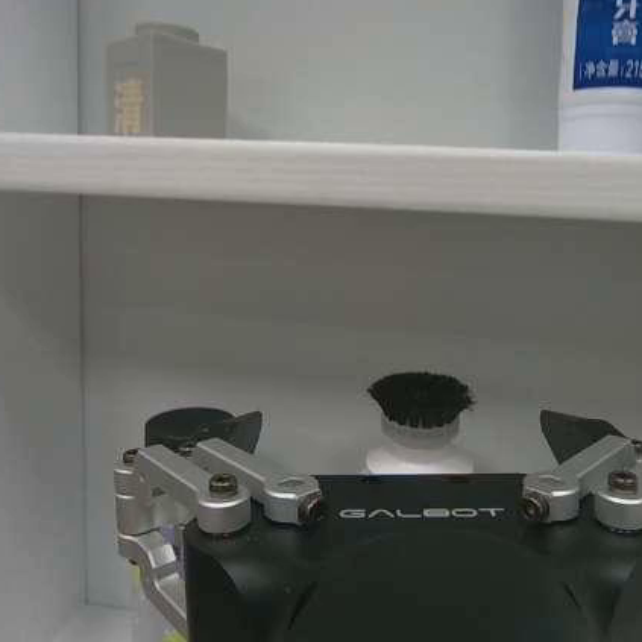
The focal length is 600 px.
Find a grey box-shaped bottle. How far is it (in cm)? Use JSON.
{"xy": [164, 79], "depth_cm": 20.7}
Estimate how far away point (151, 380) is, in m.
0.282
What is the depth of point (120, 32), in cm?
26.2
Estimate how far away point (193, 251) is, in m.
0.273
